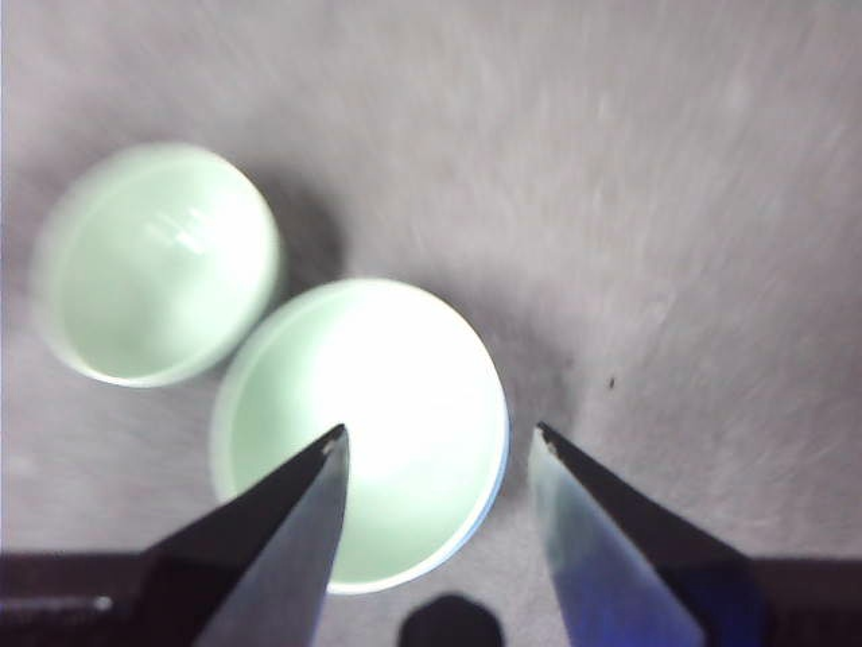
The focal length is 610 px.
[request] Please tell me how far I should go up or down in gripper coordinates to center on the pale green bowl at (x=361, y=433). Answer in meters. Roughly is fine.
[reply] Down by 0.11 meters.
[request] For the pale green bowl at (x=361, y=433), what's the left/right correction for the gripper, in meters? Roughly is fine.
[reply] Left by 0.04 meters.
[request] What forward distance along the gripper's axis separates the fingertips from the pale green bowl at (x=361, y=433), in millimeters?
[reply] 173 millimeters.
